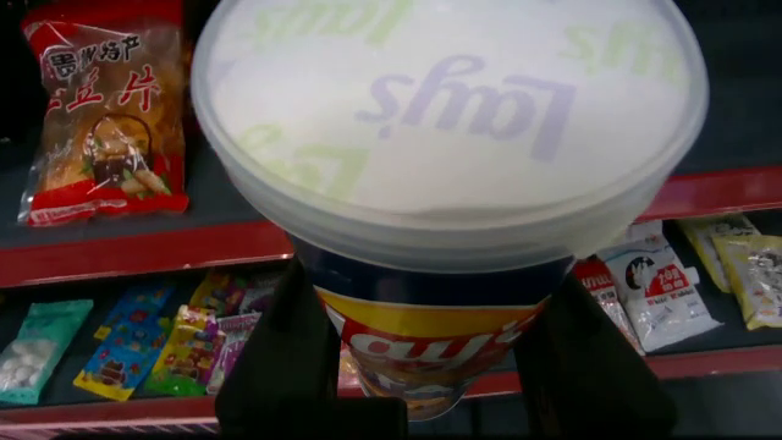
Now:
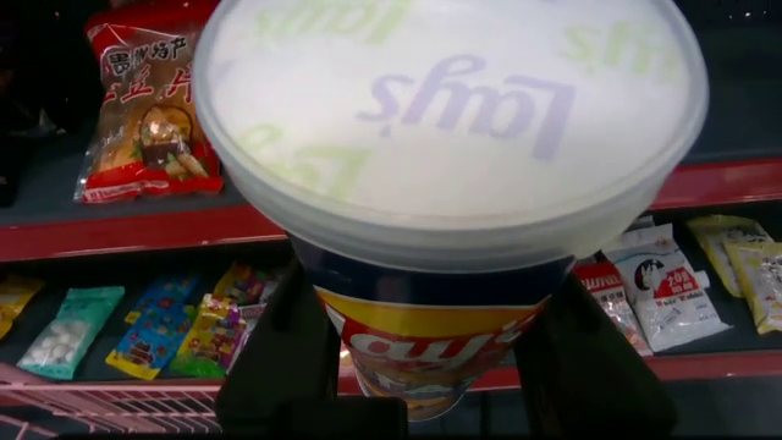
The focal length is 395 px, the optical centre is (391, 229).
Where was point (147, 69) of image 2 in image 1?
[95, 72]
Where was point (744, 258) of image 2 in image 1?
[732, 252]
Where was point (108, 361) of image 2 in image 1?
[76, 382]
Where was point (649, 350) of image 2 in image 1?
[641, 350]
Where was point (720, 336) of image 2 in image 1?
[710, 334]
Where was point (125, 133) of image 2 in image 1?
[73, 147]
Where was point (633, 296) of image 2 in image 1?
[624, 295]
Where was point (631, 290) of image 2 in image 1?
[622, 289]
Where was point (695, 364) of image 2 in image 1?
[687, 363]
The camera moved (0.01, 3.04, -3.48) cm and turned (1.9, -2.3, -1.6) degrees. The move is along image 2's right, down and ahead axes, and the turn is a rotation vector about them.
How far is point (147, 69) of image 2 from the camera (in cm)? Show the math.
Match in image 1: (95, 72)
Lens distortion: small
Corrected for the turn = (95, 72) rotated by (-1.9, 2.3, 1.6) degrees = (127, 84)
Parallax in x = 127 − 147 = -20 px
Pixels from centre = 127 − 391 = -264 px
Depth = (focal length × move right − pixels from centre × move ahead) ÷ parallax = (395 × 0.01 − (-264) × (-3.48)) ÷ (-20) = (3.95 − 918.72) ÷ (-20) = -914.77 ÷ (-20) = 45.7 cm
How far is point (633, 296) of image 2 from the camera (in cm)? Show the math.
Match in image 1: (624, 295)
Lens distortion: small
Corrected for the turn = (624, 295) rotated by (-1.9, 2.3, 1.6) degrees = (645, 317)
Parallax in y = 317 − 296 = 21 px
Pixels from centre = 317 − 229 = 88 px
Depth = (focal length × move down − pixels from centre × move ahead) ÷ parallax = (395 × 3.04 − 88 × (-3.48)) ÷ 21 = (1200.8 − (-306.24)) ÷ 21 = 1507.04 ÷ 21 = 71.8 cm
